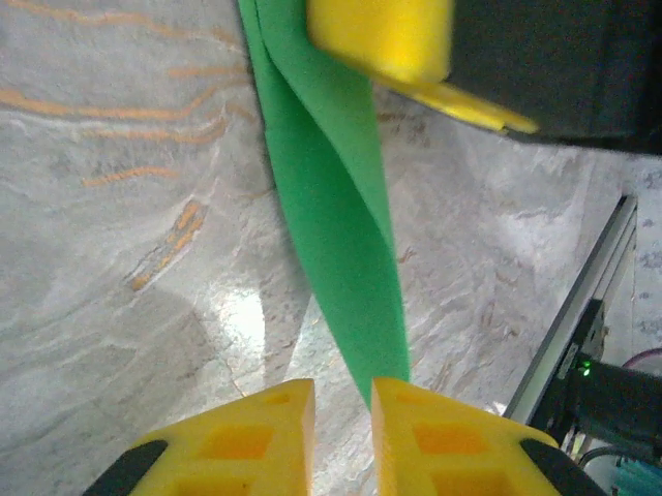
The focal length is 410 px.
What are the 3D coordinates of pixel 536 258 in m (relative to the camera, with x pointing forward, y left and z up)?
(0.263, -0.130, -0.007)

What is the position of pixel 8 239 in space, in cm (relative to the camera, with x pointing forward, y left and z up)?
(6.9, 5.6, 0.2)

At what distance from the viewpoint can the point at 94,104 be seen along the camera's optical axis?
0.248ft

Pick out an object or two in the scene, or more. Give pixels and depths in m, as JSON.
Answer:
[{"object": "marble table", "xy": [124, 258], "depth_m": 0.082}]

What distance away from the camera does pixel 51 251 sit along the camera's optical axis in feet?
0.240

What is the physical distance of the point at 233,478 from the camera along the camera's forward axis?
0.059 m

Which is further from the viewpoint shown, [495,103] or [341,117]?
[341,117]

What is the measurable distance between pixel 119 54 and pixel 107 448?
3.15 inches

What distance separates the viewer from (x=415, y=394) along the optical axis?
0.263 ft

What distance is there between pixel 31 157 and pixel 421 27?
3.01 inches

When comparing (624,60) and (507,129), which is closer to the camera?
(624,60)

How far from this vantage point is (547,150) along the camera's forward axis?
258mm

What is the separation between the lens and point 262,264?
107 millimetres

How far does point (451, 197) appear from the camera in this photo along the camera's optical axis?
176 mm

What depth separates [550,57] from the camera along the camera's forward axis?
0.083m

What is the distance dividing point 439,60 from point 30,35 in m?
0.074

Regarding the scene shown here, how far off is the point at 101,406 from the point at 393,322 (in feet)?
0.267

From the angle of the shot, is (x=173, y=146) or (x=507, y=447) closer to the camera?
(x=507, y=447)
